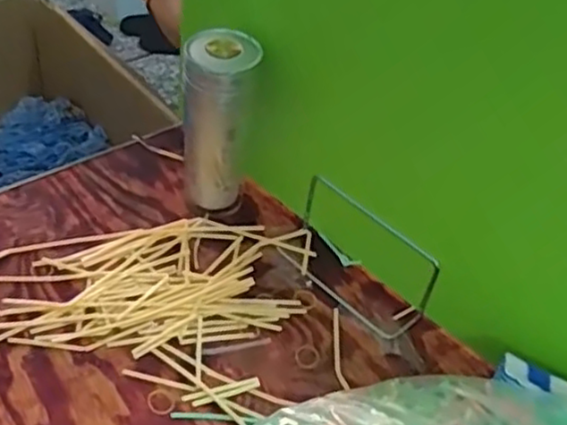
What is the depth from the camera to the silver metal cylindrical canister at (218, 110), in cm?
68.9
